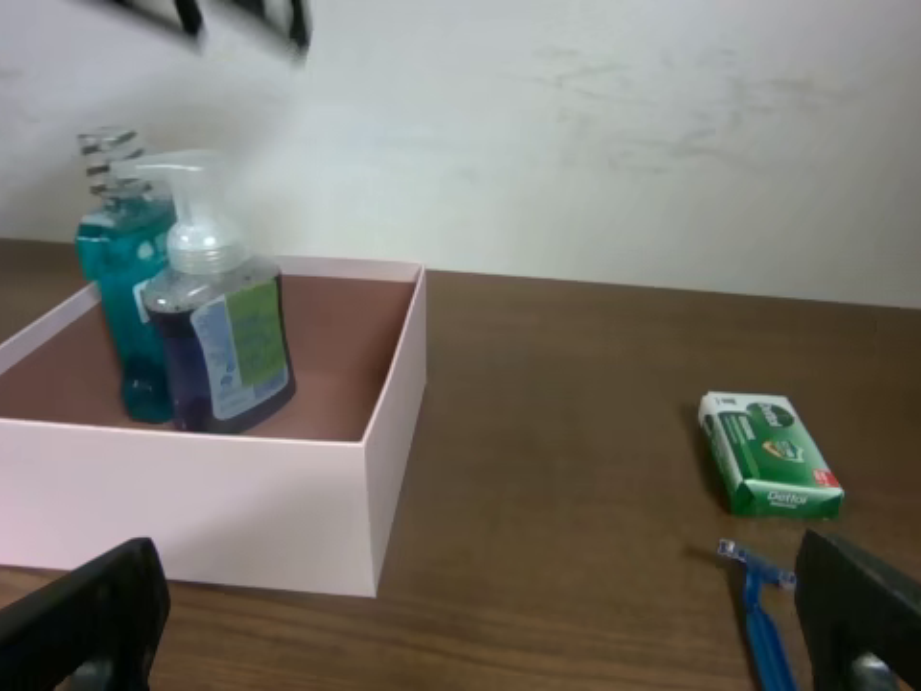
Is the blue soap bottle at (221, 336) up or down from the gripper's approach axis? Down.
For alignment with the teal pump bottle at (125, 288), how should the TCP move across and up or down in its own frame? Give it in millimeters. 193 mm left / 46 mm down.
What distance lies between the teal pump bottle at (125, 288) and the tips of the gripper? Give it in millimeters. ~325 mm.
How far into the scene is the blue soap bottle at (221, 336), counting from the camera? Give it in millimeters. ~343 mm.
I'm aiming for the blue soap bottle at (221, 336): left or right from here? Left.
